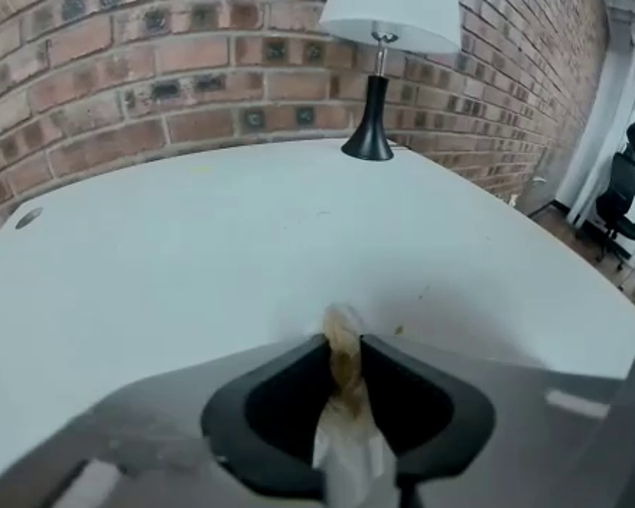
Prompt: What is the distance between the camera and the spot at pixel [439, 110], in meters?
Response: Approx. 0.468 meters.

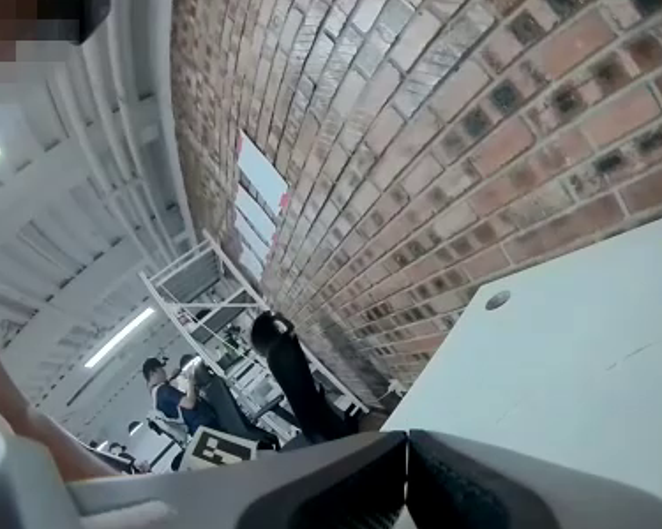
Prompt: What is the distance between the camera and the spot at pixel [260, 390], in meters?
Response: Approx. 2.037 meters.

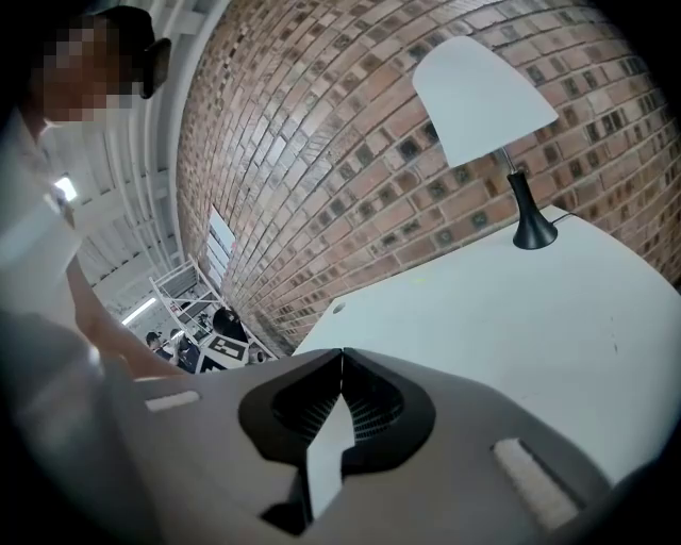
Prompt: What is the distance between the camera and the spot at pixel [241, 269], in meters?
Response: Approx. 1.065 meters.

